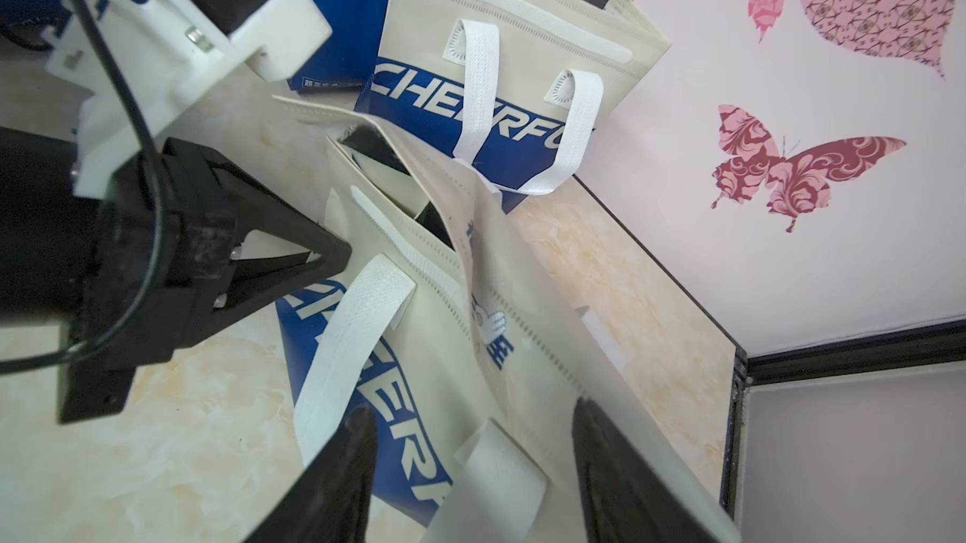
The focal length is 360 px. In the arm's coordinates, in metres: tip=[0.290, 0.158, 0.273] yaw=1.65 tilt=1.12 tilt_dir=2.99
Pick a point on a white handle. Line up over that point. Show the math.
White handle: pixel (499, 472)
Where the gripper would land: (335, 465)
Gap right in the image: about 0.022 m
Gap up in the image: about -0.008 m
Image right, in the arm's axes = (cos(yaw), sin(yaw)) = (cos(1.65), sin(1.65)) = (-0.079, 0.997)
Image up, in the arm's axes = (-sin(yaw), cos(yaw)) = (-0.997, -0.079)
Move = gap right * image right + gap up * image up = 0.022 * (-0.079, 0.997) + (-0.008) * (-0.997, -0.079) = (0.006, 0.023) m
New position = tip + move = (0.290, 0.158) + (0.006, 0.023) = (0.296, 0.181) m
Distance to move = sqrt(0.006^2 + 0.023^2) = 0.024 m
Lined up before the move (within 0.02 m)? 0.024 >= 0.02, so no
